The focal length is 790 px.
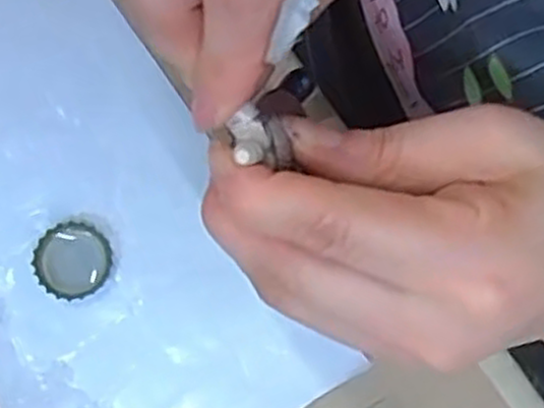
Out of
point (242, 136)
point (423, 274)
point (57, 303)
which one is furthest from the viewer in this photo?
point (57, 303)

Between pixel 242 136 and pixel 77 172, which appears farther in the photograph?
pixel 77 172

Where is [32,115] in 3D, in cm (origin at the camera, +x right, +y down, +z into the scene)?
(-9.5, -3.5, 30.2)

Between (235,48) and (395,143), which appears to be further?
(395,143)

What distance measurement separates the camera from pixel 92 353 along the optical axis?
11.23 inches

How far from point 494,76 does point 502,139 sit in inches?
2.48

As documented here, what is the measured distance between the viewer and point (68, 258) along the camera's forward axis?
287 mm

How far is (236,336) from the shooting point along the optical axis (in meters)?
0.295

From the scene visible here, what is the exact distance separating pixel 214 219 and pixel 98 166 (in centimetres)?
9.6

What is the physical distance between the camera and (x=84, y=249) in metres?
0.288

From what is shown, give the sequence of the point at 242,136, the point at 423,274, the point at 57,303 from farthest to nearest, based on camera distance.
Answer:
1. the point at 57,303
2. the point at 242,136
3. the point at 423,274

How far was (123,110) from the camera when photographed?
304 mm

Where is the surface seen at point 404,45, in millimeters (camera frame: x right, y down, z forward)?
(54, -66, 337)

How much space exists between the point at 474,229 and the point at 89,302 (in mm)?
148

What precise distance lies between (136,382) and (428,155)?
13.5 cm

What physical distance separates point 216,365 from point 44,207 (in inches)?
3.46

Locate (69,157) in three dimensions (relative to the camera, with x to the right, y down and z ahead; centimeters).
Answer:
(-7.9, -1.8, 30.1)

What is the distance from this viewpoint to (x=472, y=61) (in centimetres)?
29.0

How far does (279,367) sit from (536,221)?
120 millimetres

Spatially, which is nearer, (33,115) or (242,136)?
(242,136)

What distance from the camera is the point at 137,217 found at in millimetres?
298

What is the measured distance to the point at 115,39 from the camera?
12.12 inches

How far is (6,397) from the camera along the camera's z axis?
0.278m
